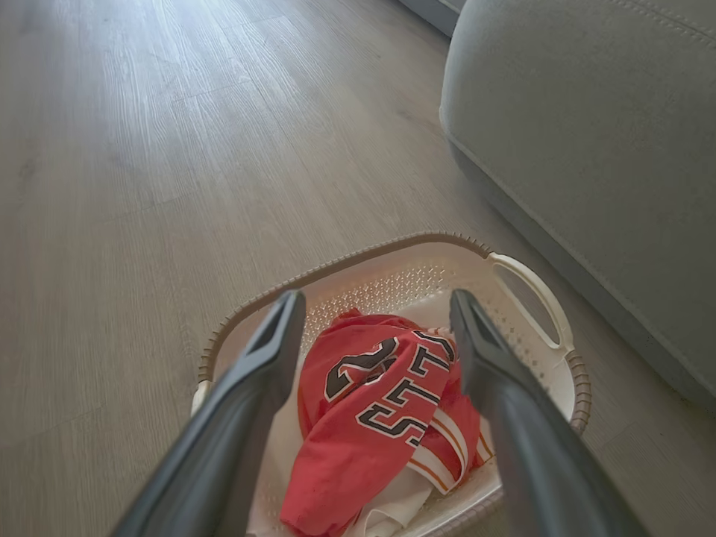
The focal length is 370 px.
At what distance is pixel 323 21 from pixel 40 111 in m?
0.727

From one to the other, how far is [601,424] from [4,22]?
1.898 metres

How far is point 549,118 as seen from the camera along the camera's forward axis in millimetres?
349

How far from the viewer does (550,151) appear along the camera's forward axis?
1.187 ft

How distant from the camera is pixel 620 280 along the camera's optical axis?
34.5cm

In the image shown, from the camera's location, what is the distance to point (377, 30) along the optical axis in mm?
954

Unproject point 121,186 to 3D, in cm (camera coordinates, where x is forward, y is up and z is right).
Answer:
(67.3, 14.7, -42.2)

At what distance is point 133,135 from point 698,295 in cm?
93.1

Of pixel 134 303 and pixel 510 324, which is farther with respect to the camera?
pixel 134 303

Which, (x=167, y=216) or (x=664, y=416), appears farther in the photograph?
(x=167, y=216)

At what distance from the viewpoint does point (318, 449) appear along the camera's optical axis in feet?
0.998

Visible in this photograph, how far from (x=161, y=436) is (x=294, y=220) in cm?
33.6

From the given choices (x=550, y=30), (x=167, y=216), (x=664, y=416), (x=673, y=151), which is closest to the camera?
(x=673, y=151)

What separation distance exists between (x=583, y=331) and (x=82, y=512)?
616 millimetres

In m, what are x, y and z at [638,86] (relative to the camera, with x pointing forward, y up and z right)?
(0.267, 0.147, 0.226)

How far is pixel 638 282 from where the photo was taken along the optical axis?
32.7 cm

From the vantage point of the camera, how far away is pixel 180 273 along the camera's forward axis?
554 millimetres

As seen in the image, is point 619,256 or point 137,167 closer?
point 619,256

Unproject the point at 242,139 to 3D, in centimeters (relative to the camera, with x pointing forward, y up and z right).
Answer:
(72.3, 25.2, -22.7)

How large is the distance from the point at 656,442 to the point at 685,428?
1.75 inches

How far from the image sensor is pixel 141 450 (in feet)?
1.387

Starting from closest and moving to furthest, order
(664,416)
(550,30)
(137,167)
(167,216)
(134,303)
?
(550,30) < (664,416) < (134,303) < (167,216) < (137,167)

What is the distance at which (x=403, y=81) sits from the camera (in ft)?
2.641
